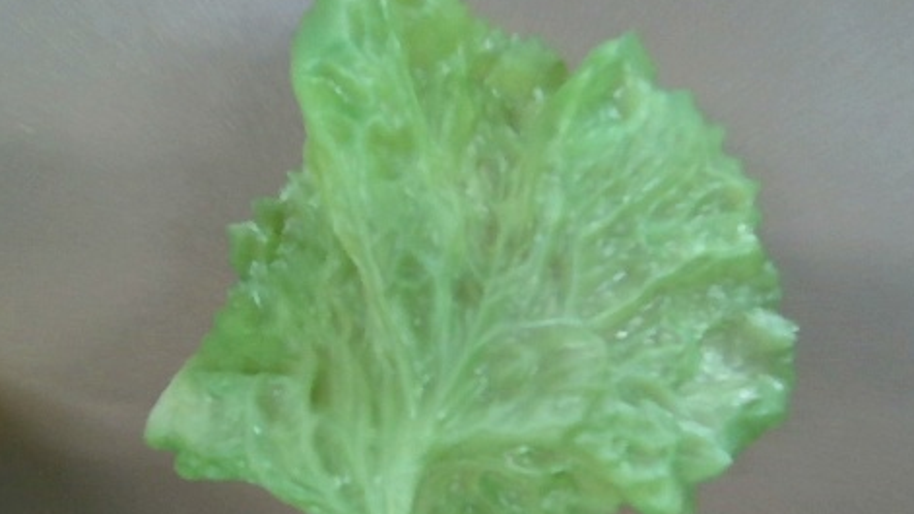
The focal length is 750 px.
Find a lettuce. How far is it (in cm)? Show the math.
Pixel: (501, 330)
Edge pixels: (199, 478), (696, 109)
Apparent size = √((696 - 199)² + (478 - 109)²) = 619 px
True size ≈ 11.9 cm
Distance = focal length × true size / apparent size = 750 × 11.9 / 619 = 14.4 cm
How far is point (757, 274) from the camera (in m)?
0.144
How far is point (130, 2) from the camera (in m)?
0.171
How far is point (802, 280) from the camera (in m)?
0.185
